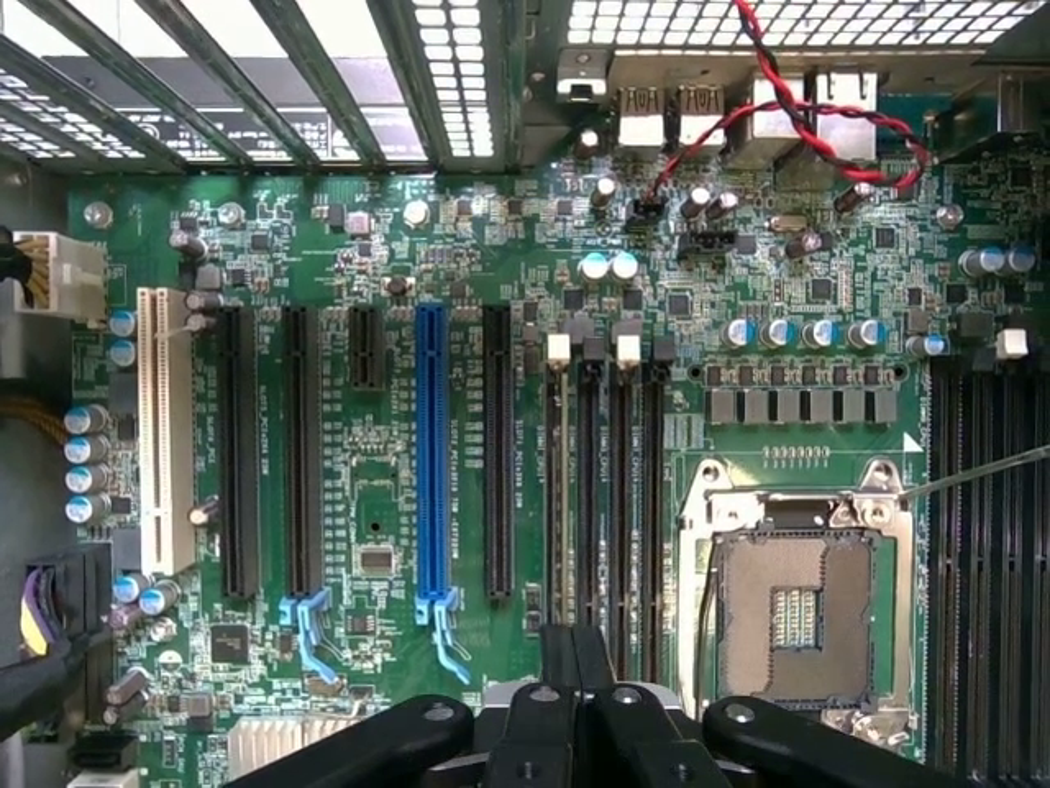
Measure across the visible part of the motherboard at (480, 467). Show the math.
Real span ≈ 27.0 cm
Opposite edges: (73, 484), (929, 450)
Span in pixels = √((929 − 73)² + (484 − 450)²) = 857 px
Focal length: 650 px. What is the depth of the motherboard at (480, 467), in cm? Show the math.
Distance from the camera = focal length × real span ÷ span in pixels = 650 × 27.0 ÷ 857 = 20.5 cm
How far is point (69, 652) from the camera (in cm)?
15.7
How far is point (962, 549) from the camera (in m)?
0.208
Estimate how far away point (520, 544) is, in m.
0.207
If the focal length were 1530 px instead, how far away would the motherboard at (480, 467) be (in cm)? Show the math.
Distance from the camera = focal length × real span ÷ span in pixels = 1530 × 27.0 ÷ 857 = 48.2 cm
